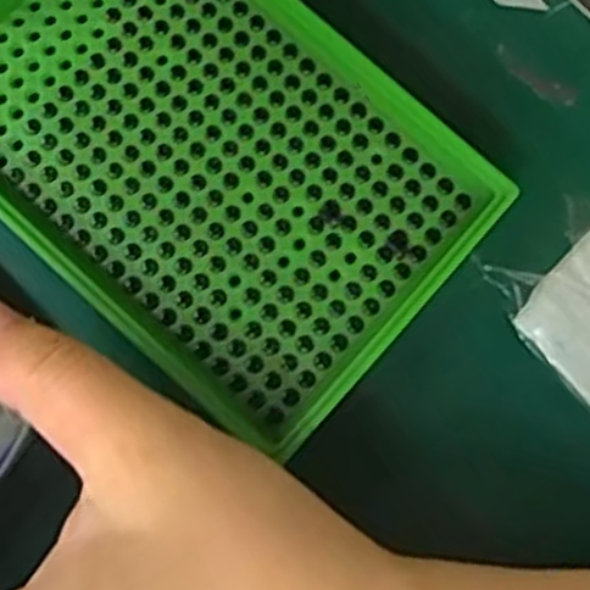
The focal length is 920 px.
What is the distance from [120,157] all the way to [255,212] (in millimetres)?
38

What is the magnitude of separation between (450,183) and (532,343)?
0.157ft

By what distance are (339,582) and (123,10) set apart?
151mm

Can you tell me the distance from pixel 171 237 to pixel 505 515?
0.362 feet

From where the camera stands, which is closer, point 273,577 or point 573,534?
point 273,577

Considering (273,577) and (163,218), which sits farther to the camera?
(163,218)

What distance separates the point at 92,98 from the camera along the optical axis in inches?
9.34

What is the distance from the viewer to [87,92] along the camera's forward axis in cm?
23.7

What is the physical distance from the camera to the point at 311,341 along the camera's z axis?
0.234m

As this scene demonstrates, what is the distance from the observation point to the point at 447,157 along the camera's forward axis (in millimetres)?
235

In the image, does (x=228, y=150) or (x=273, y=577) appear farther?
(x=228, y=150)

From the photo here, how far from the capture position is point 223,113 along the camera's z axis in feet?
0.779

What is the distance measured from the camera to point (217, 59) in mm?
238

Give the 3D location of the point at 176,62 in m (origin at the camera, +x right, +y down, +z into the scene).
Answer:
(-0.032, -0.061, 0.238)

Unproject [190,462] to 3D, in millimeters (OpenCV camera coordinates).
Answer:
(-21, 33, 192)

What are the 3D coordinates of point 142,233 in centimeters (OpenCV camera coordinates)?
(-3.9, -1.6, 23.5)

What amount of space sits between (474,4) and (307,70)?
0.182ft

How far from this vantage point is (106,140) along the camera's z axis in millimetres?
237

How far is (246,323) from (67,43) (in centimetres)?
8.8

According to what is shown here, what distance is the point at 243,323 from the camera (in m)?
0.234

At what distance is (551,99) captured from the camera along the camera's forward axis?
0.251 meters
